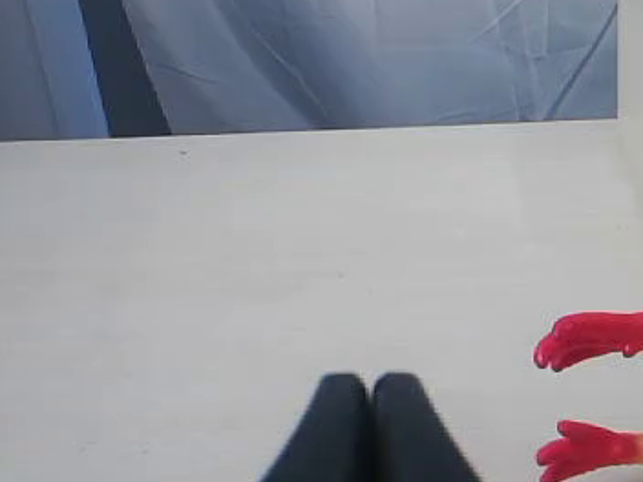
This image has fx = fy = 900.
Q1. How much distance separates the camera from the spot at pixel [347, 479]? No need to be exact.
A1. 89 mm

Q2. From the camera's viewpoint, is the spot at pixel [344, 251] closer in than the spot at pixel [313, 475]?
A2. no

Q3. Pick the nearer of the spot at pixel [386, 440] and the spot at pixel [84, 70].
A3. the spot at pixel [386, 440]

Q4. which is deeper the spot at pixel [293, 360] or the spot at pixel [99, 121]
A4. the spot at pixel [99, 121]

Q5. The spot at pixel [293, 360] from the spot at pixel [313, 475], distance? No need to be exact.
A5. 365 mm

